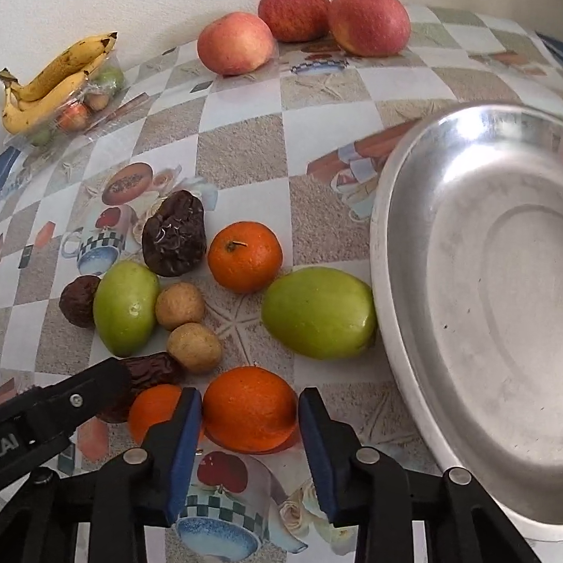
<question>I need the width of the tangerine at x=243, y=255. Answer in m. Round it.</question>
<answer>~0.04m</answer>
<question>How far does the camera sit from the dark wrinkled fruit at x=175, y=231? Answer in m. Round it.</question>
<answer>~0.16m</answer>
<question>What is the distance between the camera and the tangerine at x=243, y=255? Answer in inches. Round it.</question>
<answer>~6in</answer>
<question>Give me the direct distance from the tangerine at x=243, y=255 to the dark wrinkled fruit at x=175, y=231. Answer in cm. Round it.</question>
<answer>~4cm</answer>
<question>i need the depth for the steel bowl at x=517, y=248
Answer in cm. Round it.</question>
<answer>~13cm</answer>
